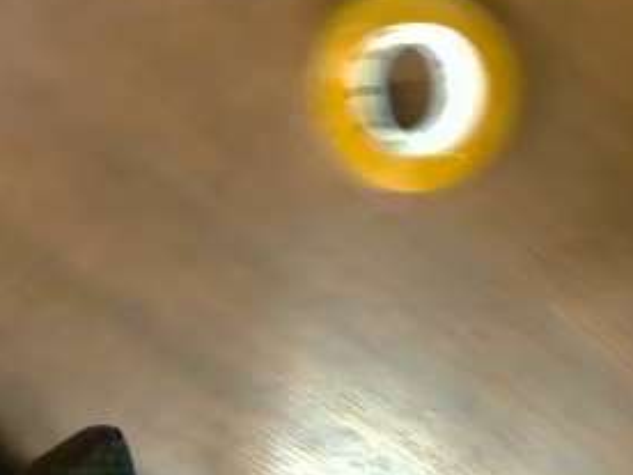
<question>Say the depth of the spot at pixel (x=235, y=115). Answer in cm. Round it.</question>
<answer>Approximately 22 centimetres.</answer>
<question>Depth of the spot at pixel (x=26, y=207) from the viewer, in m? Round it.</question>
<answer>Approximately 0.22 metres.</answer>
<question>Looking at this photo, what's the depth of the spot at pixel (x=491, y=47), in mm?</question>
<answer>Approximately 209 millimetres.</answer>
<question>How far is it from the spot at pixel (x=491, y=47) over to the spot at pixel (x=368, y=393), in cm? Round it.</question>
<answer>Approximately 12 centimetres.</answer>
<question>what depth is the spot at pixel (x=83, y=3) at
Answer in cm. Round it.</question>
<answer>Approximately 20 centimetres.</answer>
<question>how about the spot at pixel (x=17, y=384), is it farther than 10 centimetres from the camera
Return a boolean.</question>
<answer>True</answer>
